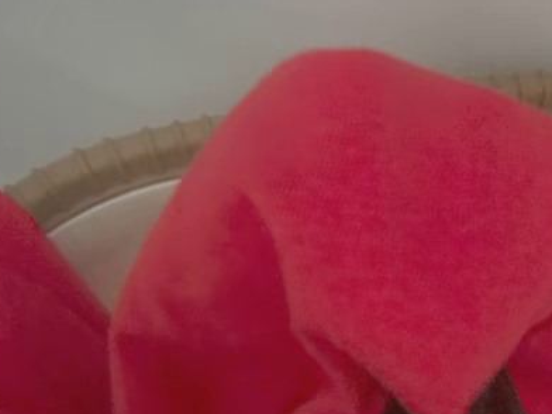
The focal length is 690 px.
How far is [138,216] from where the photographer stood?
0.198 m

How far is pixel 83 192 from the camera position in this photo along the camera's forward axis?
201 millimetres

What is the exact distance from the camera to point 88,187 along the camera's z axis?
201 millimetres

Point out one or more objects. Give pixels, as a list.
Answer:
- clothes (396, 234)

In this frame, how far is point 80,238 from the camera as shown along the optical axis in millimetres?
202
